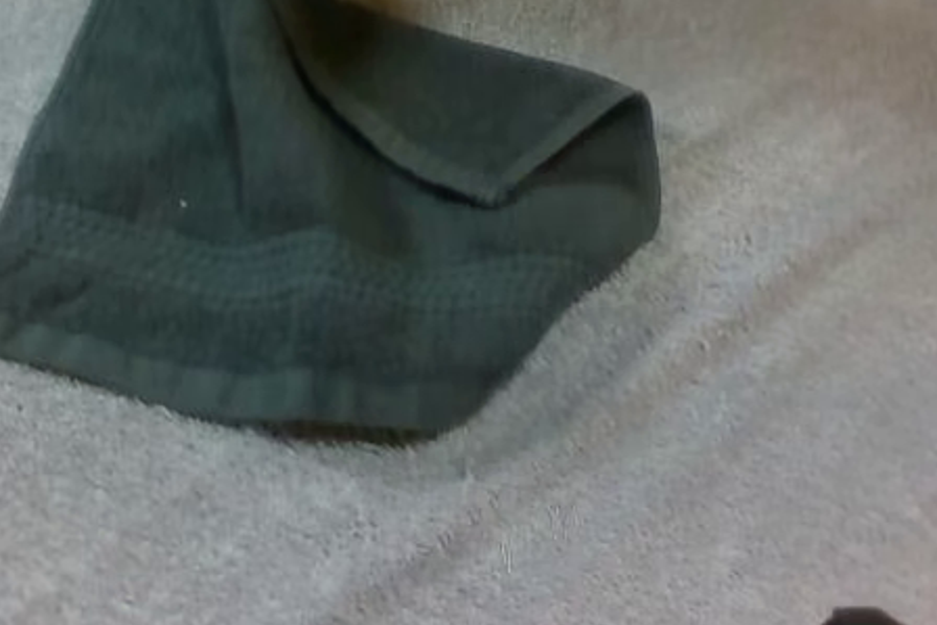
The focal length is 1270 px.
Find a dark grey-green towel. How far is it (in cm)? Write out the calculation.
Pixel: (295, 205)
Edge pixels: (62, 73), (568, 304)
Apparent size = √((568 − 62)² + (304 − 73)²) = 556 px
Actual size ≈ 21.9 cm
Distance = focal length × actual size ÷ apparent size = 1270 × 21.9 ÷ 556 = 50.0 cm
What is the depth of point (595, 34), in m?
0.564
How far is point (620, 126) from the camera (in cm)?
52.7
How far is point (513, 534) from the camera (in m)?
0.417
